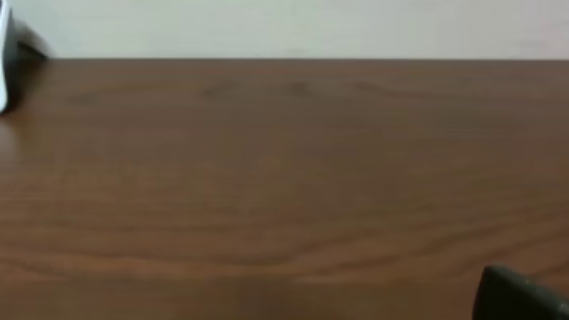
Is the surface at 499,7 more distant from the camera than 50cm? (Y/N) Y
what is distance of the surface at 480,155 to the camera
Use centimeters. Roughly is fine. 47cm
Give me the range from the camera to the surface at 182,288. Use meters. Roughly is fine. 0.31m
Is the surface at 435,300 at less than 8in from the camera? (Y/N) N
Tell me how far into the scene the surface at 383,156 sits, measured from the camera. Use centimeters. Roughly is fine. 45cm
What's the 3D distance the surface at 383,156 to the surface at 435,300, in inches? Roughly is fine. 6in
